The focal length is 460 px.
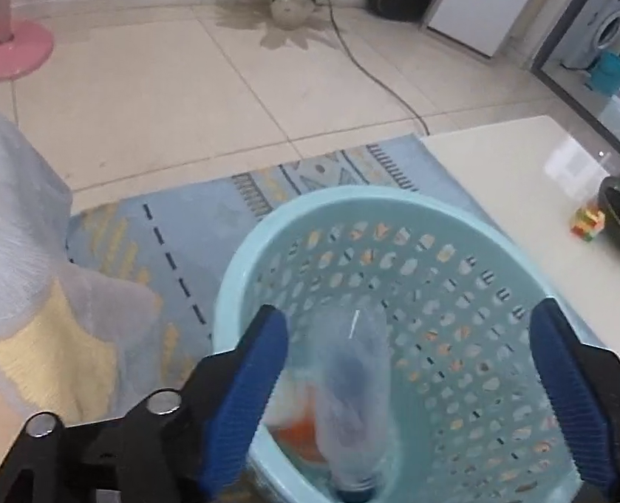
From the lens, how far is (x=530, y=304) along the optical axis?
326 mm

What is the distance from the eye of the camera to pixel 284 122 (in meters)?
1.387

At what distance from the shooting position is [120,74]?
128.5 cm

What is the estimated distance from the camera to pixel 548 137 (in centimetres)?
105.1

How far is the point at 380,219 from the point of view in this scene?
13.45 inches

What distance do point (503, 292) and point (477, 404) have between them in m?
0.107

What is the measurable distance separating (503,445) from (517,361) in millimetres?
71

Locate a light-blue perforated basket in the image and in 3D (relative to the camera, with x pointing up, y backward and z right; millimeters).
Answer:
(470, 225), at (19, -336, 124)

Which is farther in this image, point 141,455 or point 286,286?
point 286,286

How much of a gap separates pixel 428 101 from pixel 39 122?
1460 mm

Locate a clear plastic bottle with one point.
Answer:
(353, 402)

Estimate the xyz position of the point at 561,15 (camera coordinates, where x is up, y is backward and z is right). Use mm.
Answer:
(1369, -2081, 1417)

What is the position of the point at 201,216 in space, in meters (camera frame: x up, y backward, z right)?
(0.044, -0.589, -0.145)

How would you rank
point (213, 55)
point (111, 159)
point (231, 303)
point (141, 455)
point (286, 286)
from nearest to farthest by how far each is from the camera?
point (141, 455) < point (231, 303) < point (286, 286) < point (111, 159) < point (213, 55)

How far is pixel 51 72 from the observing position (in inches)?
46.97

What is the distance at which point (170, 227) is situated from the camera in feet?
1.851

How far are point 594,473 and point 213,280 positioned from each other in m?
0.503

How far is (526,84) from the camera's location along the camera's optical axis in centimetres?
229.4

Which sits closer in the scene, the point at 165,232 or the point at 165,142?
the point at 165,232
